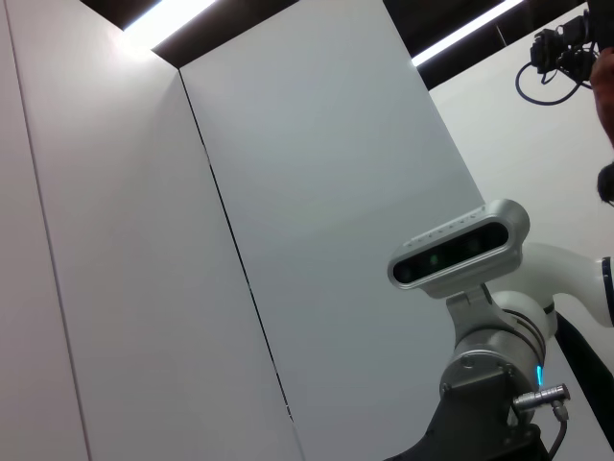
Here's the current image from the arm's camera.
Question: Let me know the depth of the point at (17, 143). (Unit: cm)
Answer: 75.2

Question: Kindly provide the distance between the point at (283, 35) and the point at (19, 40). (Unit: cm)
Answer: 55.2

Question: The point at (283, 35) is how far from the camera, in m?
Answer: 1.238

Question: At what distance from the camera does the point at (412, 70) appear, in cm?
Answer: 110.0

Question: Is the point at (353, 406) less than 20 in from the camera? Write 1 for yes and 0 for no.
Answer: 0

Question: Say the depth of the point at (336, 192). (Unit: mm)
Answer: 1123

